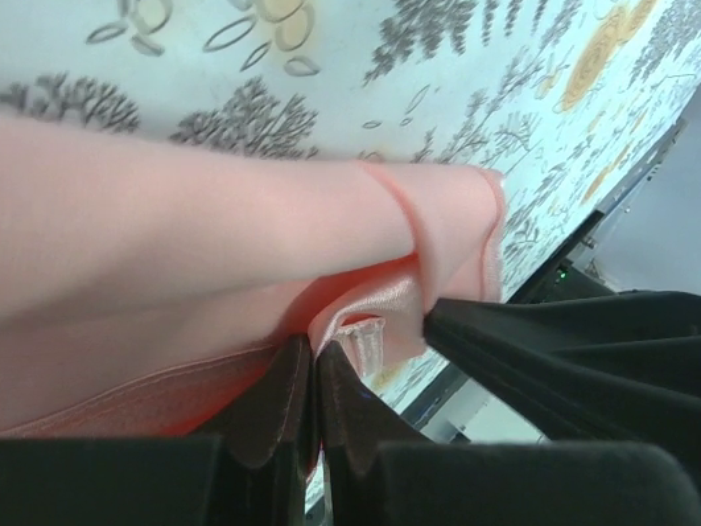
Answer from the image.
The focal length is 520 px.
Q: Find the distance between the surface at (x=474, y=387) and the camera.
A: Approximately 655 mm.
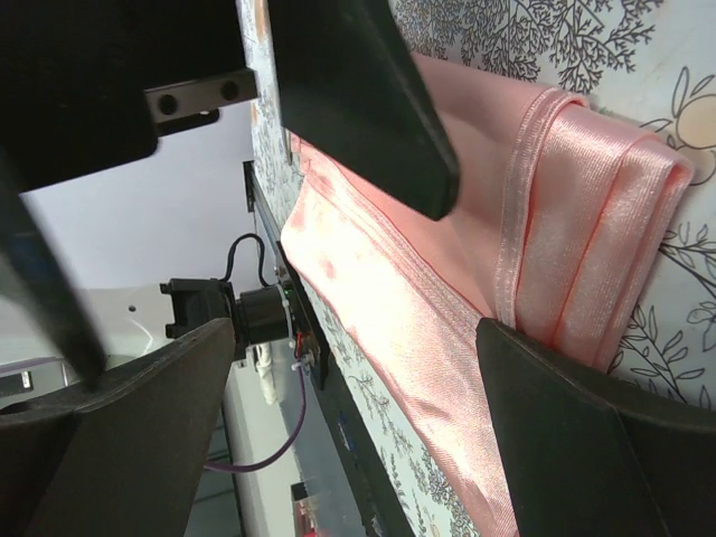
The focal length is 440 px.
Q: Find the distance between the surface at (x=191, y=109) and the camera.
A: Approximately 133 mm.
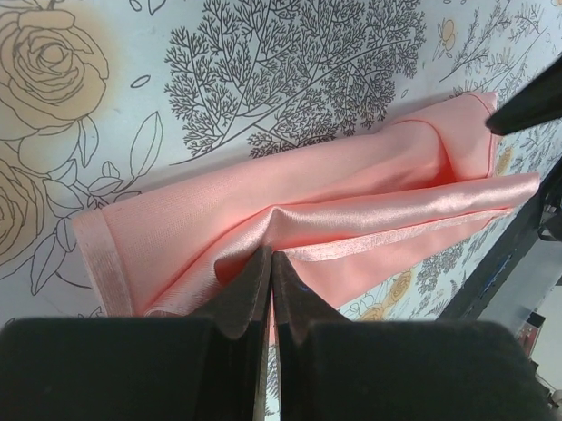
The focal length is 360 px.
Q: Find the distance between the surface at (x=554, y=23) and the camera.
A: Approximately 265 mm.
